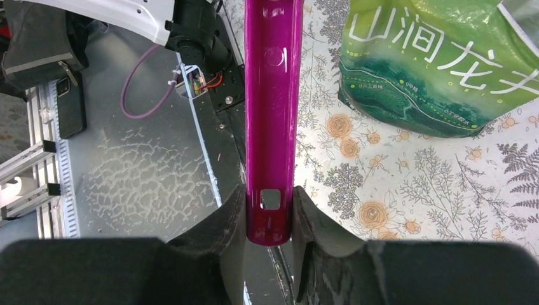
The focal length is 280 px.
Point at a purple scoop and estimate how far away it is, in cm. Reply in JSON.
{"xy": [274, 16], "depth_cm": 10.2}
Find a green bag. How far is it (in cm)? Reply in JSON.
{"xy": [438, 65], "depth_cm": 24.9}
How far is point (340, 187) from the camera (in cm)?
42.8
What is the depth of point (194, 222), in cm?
49.5
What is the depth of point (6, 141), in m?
1.72
